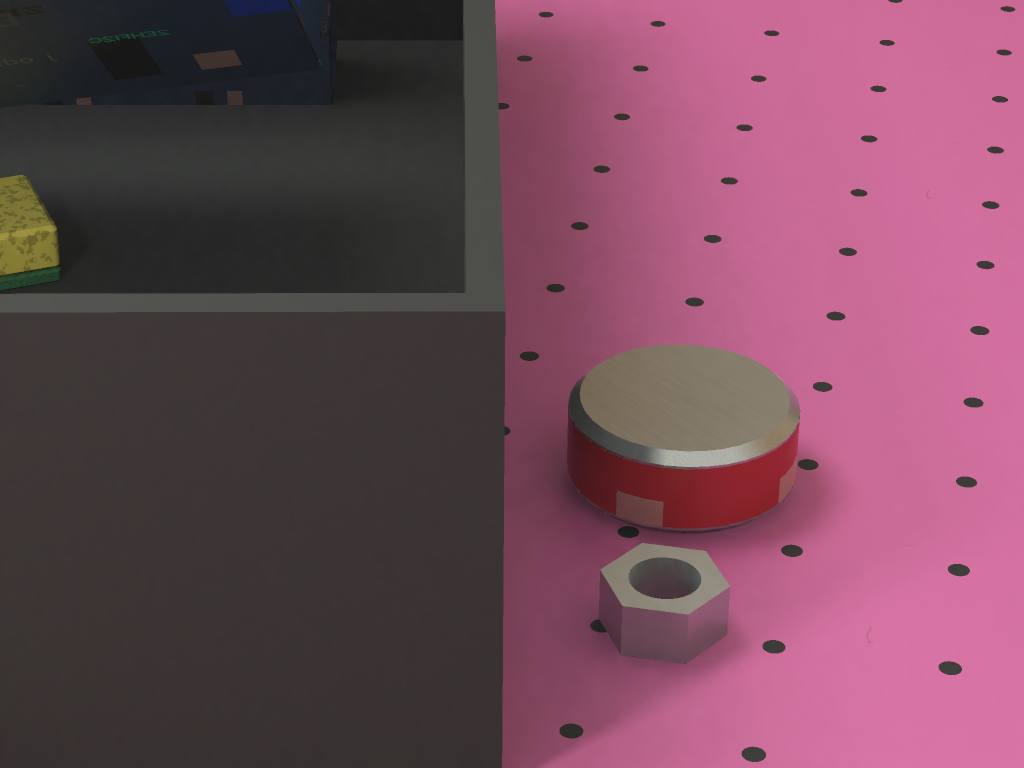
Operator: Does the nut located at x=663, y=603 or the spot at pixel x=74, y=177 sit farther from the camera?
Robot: I think the spot at pixel x=74, y=177.
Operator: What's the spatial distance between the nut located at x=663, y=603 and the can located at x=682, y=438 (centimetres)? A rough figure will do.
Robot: approx 8 centimetres
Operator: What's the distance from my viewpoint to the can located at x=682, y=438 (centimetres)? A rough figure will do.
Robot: It's 93 centimetres away.
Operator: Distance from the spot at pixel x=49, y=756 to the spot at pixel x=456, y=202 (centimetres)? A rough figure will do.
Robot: ~42 centimetres
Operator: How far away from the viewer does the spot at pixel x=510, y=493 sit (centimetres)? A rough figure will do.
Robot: Estimated at 96 centimetres.
